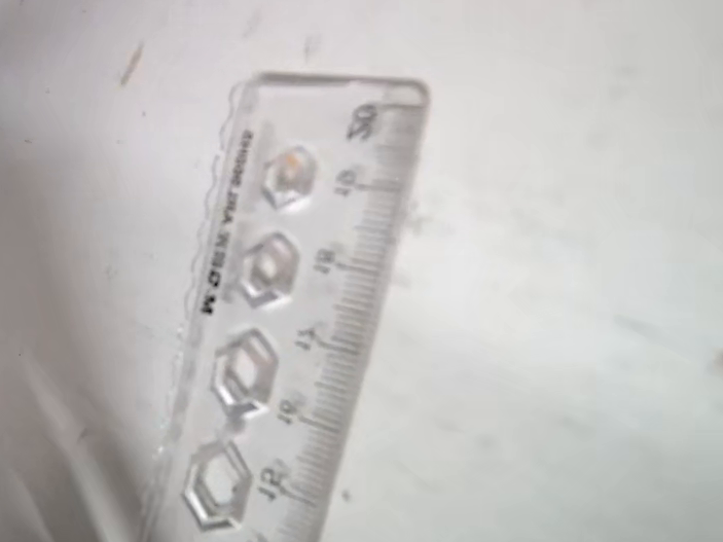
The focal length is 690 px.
camera to the ruler at (293, 367) distance pls
(A) 9.7cm (B) 18.4cm (C) 5.1cm (D) 2.7cm
(A) 9.7cm
Distance of the surface at (671, 66) from the lens?
(A) 8.0cm (B) 13.8cm (C) 4.6cm (D) 23.9cm
(A) 8.0cm
Can you tell how far the surface at (124, 539) is from the camera?
(A) 10.6cm (B) 57.3cm (C) 32.7cm (D) 18.6cm
(A) 10.6cm
